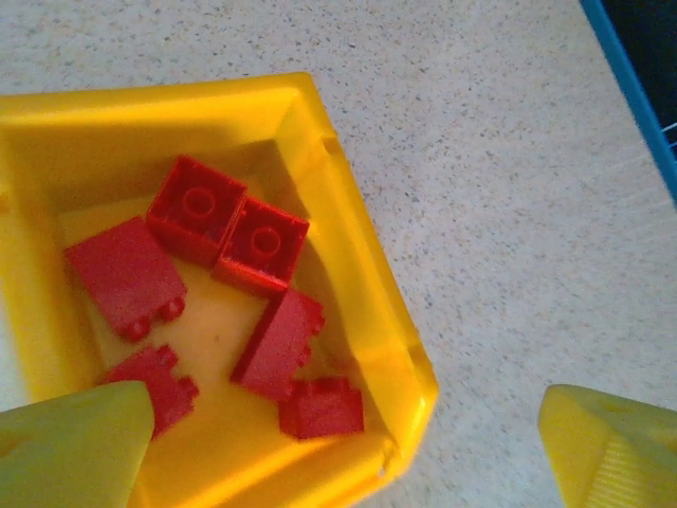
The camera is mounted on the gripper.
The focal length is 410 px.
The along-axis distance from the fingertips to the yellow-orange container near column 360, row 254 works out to 3 in.
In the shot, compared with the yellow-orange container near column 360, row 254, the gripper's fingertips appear lower.
